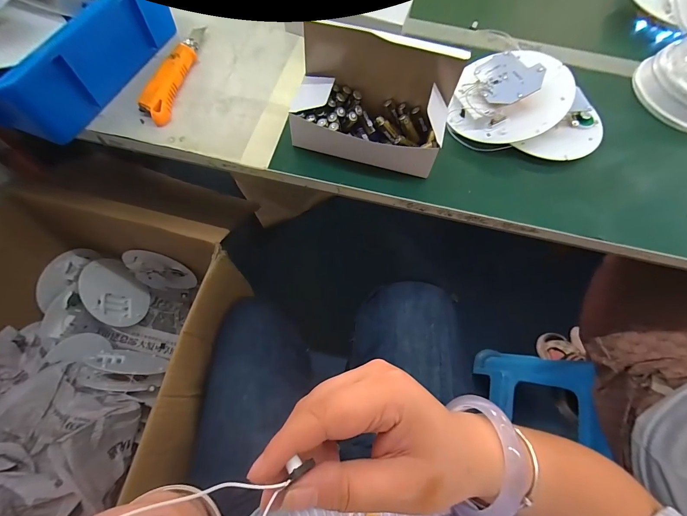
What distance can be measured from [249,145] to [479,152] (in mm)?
296

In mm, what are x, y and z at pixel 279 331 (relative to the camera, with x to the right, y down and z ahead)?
(-109, 126, 531)

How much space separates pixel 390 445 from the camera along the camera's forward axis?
148 millimetres

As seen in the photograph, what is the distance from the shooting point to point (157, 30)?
0.407 metres

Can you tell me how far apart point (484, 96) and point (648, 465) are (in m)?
0.566

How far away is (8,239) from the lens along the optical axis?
0.532 metres

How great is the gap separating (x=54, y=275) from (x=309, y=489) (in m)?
0.718

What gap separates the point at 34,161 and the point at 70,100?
2.765 ft

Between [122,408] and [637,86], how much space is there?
3.063ft

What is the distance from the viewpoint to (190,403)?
44.8 cm

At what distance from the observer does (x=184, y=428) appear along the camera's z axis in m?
0.436

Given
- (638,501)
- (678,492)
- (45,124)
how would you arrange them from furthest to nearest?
(678,492) > (45,124) > (638,501)

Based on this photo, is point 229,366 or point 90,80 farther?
point 229,366

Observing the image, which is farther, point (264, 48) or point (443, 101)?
point (264, 48)

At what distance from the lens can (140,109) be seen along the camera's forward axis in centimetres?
38.5

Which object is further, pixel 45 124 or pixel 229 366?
pixel 229 366

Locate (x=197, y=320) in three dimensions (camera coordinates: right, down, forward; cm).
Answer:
(-21.3, 9.0, 45.2)

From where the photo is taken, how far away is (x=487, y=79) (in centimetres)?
38.8

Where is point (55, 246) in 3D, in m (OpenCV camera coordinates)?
(-0.590, -0.024, 0.637)

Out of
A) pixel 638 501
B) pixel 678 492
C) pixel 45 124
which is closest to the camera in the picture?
pixel 638 501

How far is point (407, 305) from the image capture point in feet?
1.589

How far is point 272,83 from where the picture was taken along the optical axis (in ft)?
1.387

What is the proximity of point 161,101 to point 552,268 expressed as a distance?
1.049 metres
